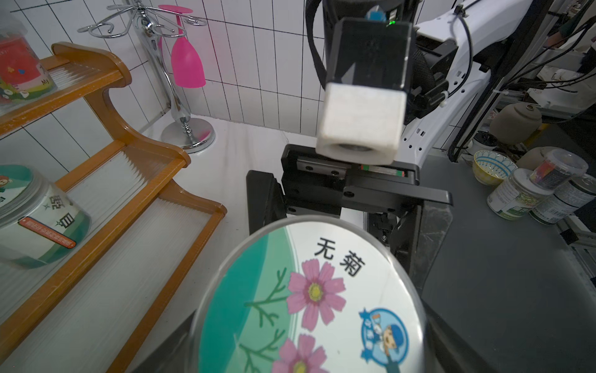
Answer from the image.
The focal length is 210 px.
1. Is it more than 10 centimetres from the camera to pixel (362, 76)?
nope
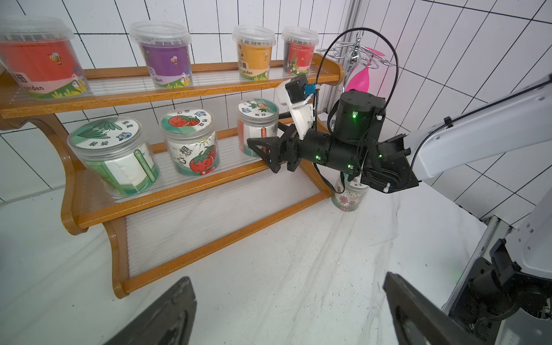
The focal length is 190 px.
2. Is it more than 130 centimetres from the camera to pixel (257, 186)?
nope
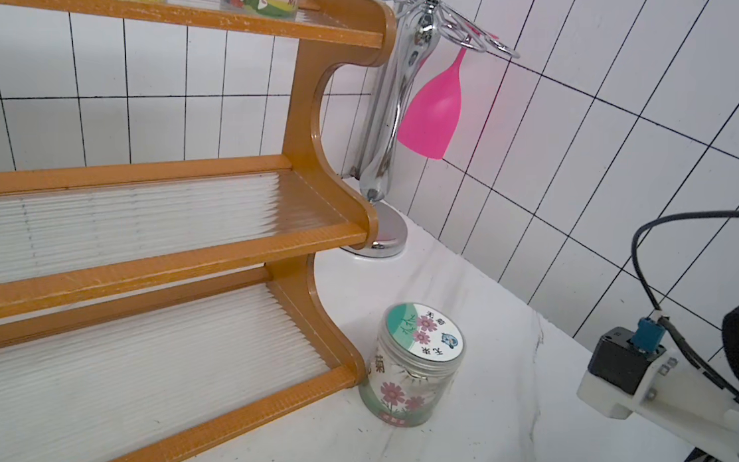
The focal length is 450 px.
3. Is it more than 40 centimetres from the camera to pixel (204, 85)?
yep
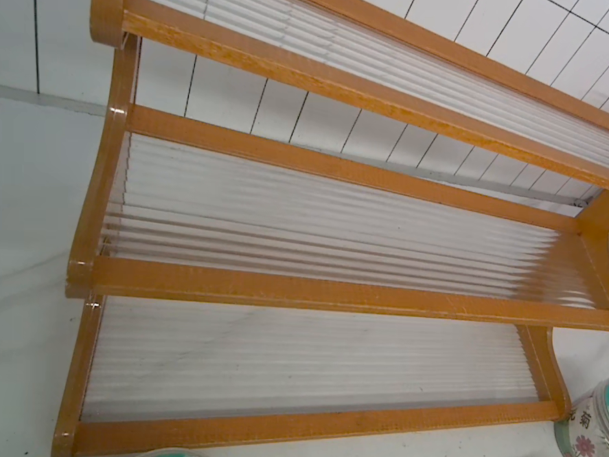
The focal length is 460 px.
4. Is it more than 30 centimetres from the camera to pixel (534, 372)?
yep
